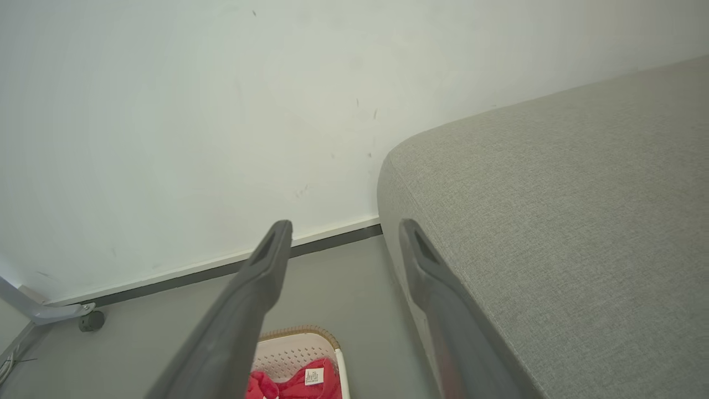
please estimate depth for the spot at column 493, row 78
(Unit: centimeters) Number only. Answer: 59.1
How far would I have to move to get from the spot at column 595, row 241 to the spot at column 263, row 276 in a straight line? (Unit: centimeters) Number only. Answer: 26.5
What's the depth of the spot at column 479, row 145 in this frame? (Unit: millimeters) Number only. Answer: 378
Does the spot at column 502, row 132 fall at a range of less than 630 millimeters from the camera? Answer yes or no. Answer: yes
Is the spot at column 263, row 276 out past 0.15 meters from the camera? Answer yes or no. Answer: no
